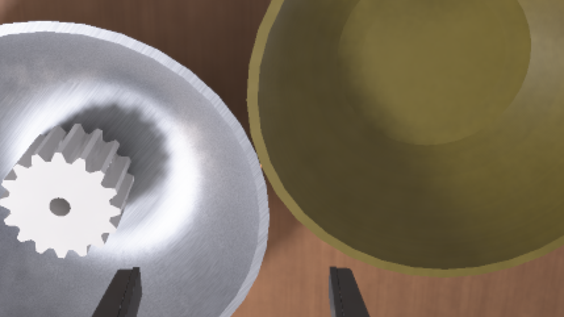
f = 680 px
The arm brings its fingertips to the bowl seen at (463, 75) by translating the gripper 72 millimeters to the right, 16 millimeters up and 86 millimeters forward.
Moving straight along its axis, the tool tip reaches the level of the gear seen at (74, 179) after 64 millimeters.
From the hand's current position, the gear seen at (74, 179) is to the left.
To bring the tool in line with the point at (370, 279), nudge it right.
